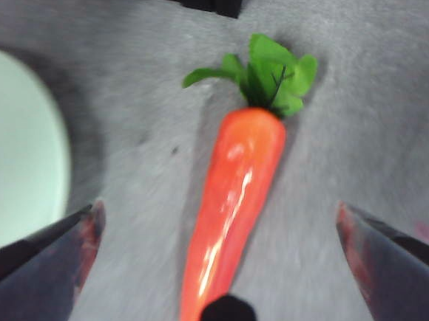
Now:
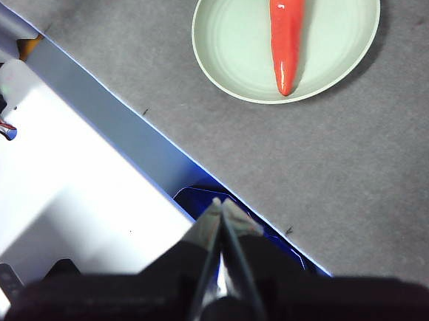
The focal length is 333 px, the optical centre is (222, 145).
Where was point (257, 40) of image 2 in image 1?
out of view
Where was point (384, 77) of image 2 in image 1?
[116, 241]
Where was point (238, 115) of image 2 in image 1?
out of view
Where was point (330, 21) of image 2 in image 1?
[21, 168]
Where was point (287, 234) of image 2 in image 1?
out of view
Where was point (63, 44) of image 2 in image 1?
out of view
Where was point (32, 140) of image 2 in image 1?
out of view
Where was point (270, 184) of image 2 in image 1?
out of view
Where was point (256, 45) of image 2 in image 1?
out of view
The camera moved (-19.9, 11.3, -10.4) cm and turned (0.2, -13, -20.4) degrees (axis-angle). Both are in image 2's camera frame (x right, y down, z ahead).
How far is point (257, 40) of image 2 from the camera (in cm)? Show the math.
Same point in image 1: out of view, so can't triangulate
Estimated depth ~ 38.3 cm
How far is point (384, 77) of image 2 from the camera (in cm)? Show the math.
Same point in image 1: (116, 241)
Lens distortion: small
With the camera's turn undone = (116, 241) rotated by (-0.2, 13, 20.4) degrees = (168, 209)
Shift in x = 168 - 384 = -216 px
Pixels from centre = 168 - 222 = -54 px
Depth = (focal length * move right - pixels from centre * move ahead) / shift = (333 * (-19.9) - (-54) * (-10.4)) / (-216) = (-6626.7 - 561.6) / (-216) = -7188.3 / (-216) = 33.3 cm
